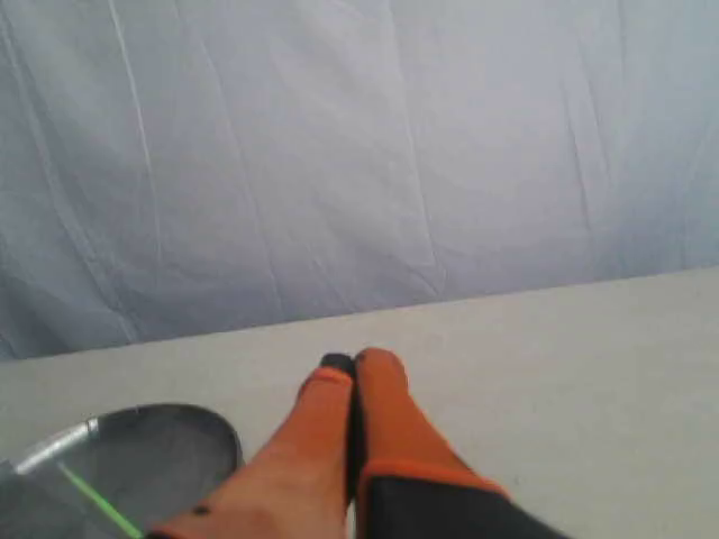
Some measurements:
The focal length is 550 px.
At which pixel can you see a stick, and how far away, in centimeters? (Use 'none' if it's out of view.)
(99, 503), 47 cm

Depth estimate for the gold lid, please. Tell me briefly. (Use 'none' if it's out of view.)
none

